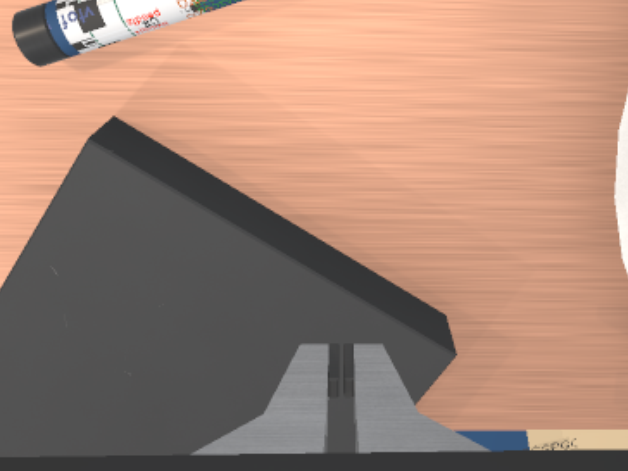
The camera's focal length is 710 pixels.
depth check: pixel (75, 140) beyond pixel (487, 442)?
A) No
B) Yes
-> A)
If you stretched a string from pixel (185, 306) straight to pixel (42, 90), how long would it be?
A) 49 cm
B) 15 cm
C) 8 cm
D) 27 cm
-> C)
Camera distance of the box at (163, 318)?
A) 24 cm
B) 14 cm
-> A)
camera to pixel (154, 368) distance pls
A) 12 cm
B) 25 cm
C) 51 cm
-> B)
